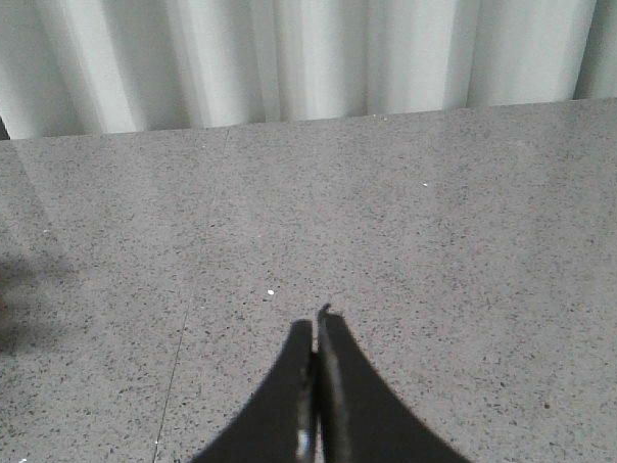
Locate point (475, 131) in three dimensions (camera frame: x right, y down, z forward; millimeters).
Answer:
(197, -118, 594)

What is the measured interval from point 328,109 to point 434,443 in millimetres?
603

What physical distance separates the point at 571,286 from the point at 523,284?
0.035 meters

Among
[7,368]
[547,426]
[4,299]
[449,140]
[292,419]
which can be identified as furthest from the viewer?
[449,140]

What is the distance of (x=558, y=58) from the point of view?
620mm

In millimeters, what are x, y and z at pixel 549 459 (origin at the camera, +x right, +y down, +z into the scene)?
(135, 128, 289)

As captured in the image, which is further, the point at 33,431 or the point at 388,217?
the point at 388,217

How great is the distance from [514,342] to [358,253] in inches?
5.54

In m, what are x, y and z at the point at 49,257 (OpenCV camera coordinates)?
(-0.232, 0.023, 0.455)

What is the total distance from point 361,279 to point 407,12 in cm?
35.0

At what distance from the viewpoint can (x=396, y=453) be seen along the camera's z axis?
0.215ft

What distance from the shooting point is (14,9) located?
1.870ft

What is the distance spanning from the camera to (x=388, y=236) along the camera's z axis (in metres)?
0.449

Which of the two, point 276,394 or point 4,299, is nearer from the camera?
point 276,394

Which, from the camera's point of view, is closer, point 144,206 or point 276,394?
point 276,394

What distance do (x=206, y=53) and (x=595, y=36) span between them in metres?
0.484

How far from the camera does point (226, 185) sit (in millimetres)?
532

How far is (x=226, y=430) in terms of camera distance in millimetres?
73

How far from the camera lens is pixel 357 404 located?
0.078 metres

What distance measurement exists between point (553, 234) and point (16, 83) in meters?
0.617

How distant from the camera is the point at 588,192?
0.484 metres

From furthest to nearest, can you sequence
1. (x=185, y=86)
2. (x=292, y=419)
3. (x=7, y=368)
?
(x=185, y=86) > (x=7, y=368) > (x=292, y=419)

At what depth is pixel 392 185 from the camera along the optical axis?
1.686ft
